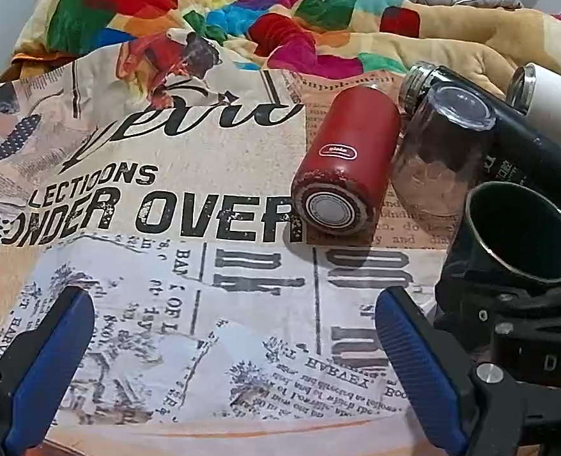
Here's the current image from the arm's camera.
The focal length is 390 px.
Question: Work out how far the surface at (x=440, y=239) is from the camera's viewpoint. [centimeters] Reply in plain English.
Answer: About 27.8 cm from the camera.

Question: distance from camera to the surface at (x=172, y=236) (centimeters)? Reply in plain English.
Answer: Looks like 27.0 cm.

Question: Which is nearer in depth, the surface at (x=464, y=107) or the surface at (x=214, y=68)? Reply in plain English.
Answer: The surface at (x=464, y=107) is in front.

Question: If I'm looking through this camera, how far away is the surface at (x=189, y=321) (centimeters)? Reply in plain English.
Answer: 23.1 cm or so.

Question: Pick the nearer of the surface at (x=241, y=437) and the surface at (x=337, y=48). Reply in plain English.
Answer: The surface at (x=241, y=437) is closer to the camera.

